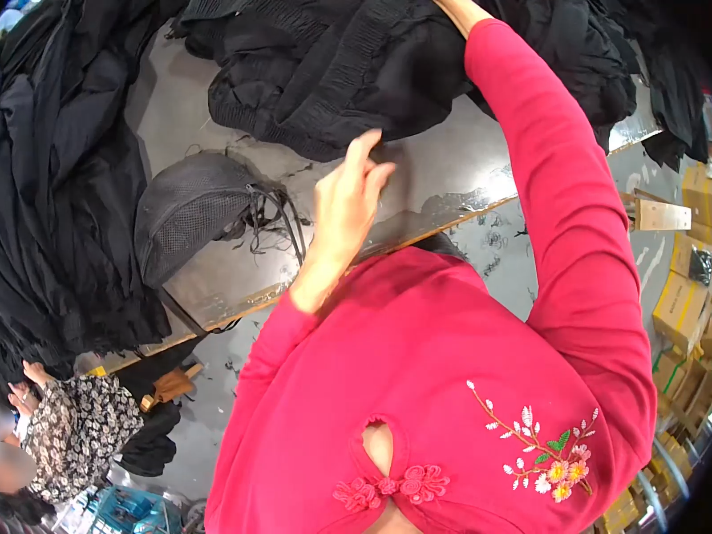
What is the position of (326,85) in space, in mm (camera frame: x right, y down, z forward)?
(-25, -187, 236)

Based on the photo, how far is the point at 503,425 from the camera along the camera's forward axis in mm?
120

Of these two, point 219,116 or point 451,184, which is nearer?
point 219,116

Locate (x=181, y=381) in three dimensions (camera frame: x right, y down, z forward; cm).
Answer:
(-88.3, 58.7, 110.6)

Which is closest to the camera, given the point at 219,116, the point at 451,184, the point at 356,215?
the point at 356,215

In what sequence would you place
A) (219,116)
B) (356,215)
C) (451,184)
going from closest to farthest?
(356,215) → (219,116) → (451,184)

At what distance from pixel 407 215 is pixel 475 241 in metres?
0.90

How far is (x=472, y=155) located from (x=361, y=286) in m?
0.27

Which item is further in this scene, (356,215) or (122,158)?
(122,158)

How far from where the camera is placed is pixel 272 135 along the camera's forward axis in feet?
1.08

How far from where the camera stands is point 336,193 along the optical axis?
0.23m

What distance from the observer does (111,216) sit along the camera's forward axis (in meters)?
0.30

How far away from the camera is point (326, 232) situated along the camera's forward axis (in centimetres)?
25.5

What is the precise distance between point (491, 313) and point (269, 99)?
33.6 centimetres

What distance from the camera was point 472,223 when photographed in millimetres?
1145

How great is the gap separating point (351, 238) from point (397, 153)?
7.58 inches

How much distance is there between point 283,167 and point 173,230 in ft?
0.60

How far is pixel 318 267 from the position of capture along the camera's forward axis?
269 millimetres

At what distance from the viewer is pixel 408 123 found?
11.03 inches

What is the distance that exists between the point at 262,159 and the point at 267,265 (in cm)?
16.4

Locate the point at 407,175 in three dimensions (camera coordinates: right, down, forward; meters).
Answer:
(0.076, -0.134, 0.381)

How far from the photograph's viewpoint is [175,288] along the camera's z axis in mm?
421
